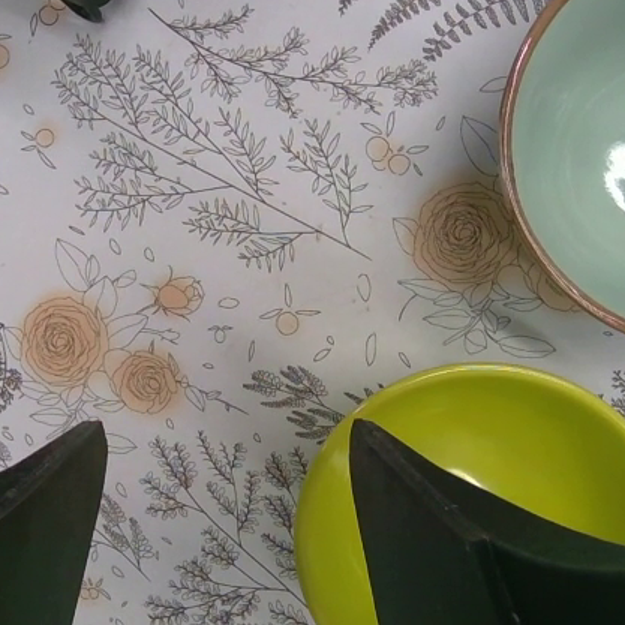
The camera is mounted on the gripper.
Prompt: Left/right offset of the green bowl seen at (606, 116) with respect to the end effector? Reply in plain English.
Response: The lateral move that lines the hand up with the green bowl seen at (606, 116) is 13.0 cm to the right.

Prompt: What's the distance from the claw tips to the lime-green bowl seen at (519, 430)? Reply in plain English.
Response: Measured at the fingertips, my distance to the lime-green bowl seen at (519, 430) is 11.6 cm.

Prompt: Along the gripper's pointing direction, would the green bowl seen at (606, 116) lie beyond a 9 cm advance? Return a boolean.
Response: true

